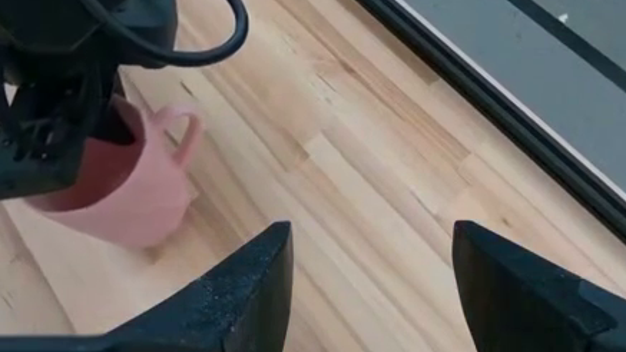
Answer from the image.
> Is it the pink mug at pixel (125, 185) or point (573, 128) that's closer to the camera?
The pink mug at pixel (125, 185)
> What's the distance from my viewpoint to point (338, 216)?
40.1 cm
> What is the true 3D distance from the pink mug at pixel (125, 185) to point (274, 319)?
23.0 cm
